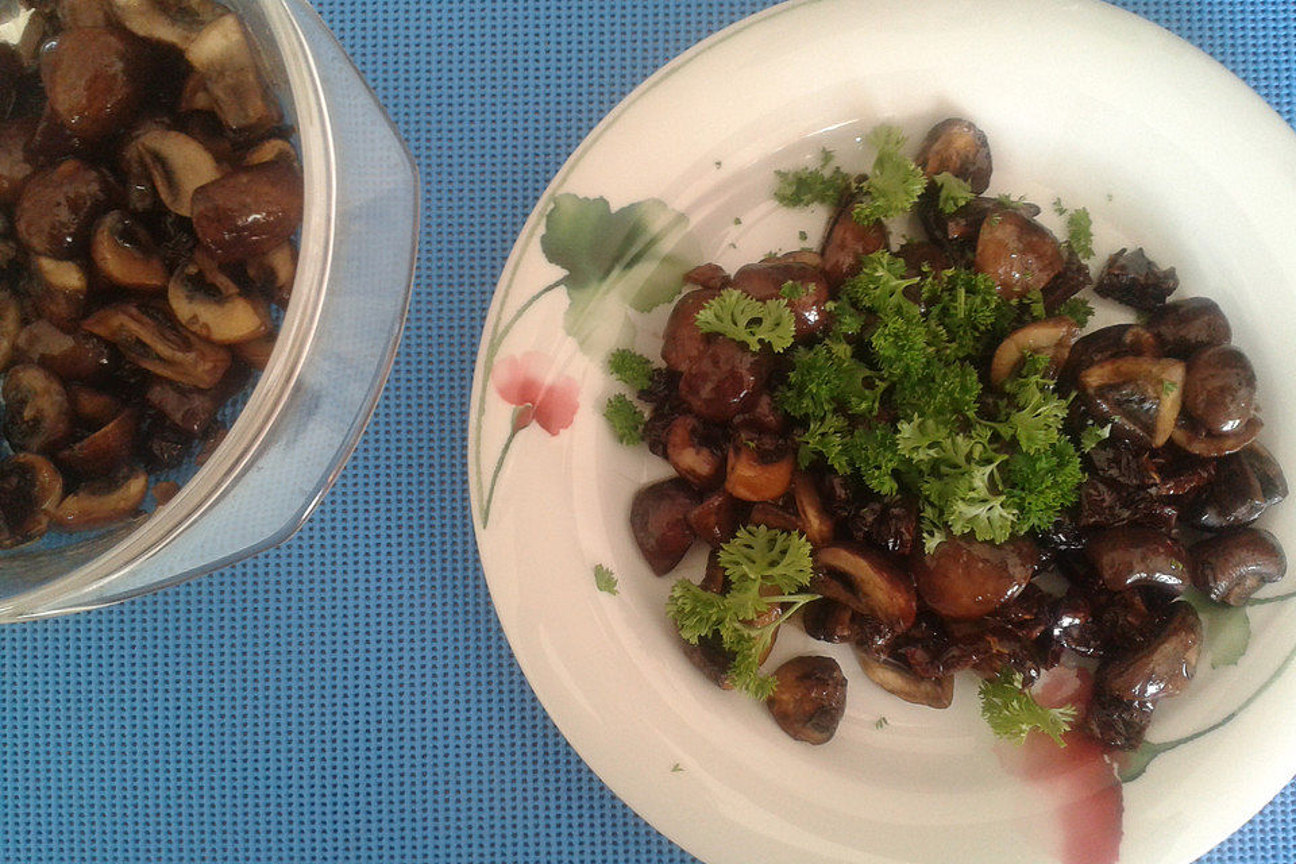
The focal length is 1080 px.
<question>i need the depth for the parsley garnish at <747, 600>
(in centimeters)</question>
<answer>It's 28.9 cm away.</answer>
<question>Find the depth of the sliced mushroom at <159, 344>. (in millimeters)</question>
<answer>It's 260 mm away.</answer>
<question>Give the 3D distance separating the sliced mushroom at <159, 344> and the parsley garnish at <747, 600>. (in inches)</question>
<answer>It comes to 6.4 in.</answer>
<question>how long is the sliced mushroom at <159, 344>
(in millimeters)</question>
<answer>Roughly 35 mm at its longest.</answer>
